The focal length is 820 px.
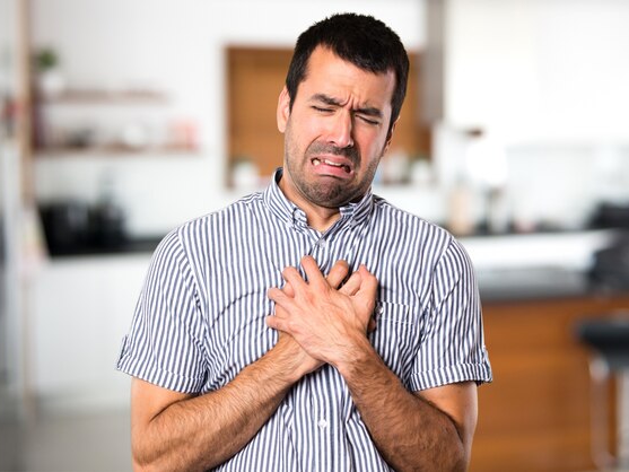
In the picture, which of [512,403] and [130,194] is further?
[130,194]

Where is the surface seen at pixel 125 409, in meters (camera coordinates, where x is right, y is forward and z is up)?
(-1.20, 5.21, -1.11)

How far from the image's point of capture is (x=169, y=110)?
5.73 metres

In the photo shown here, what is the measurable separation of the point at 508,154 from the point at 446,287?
5318mm

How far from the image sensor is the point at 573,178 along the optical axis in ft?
21.9

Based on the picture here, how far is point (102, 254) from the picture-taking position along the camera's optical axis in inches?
201

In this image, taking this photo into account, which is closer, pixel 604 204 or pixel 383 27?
pixel 383 27

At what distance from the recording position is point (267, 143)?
603cm

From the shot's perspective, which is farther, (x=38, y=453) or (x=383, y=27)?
(x=38, y=453)

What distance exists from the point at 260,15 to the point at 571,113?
2.51 meters

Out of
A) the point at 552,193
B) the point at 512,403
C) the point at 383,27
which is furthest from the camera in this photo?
the point at 552,193

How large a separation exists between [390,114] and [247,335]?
0.45 metres

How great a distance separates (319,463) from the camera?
1.34m

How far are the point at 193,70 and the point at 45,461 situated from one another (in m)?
2.83

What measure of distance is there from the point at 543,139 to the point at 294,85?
5.22 m

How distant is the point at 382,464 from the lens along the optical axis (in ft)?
4.50

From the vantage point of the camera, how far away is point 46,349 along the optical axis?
5.05 meters

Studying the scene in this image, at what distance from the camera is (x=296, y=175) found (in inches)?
54.3

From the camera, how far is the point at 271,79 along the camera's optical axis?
5985mm

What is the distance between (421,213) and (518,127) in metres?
0.97

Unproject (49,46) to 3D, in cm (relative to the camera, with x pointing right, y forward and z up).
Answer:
(-177, 543, 126)

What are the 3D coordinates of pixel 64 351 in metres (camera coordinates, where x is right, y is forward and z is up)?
(-1.56, 5.08, -0.72)

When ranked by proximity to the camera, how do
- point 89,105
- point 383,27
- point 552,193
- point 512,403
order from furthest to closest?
point 552,193, point 89,105, point 512,403, point 383,27
